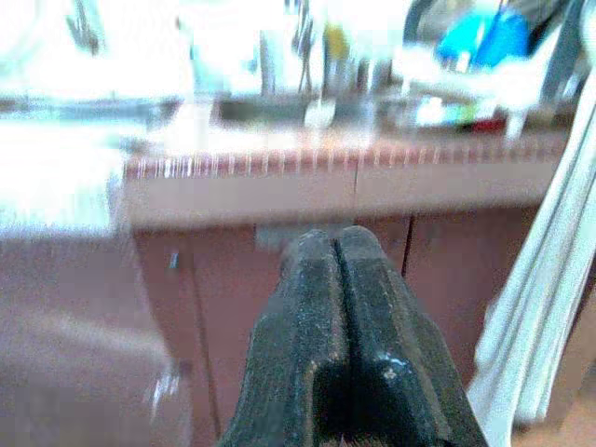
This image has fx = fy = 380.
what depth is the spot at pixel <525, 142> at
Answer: around 49.1 centimetres
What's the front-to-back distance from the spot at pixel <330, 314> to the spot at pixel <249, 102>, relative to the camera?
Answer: around 78.8 centimetres
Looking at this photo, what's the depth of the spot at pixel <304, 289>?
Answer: around 6.7 centimetres
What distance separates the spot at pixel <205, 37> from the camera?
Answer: around 87.4 centimetres
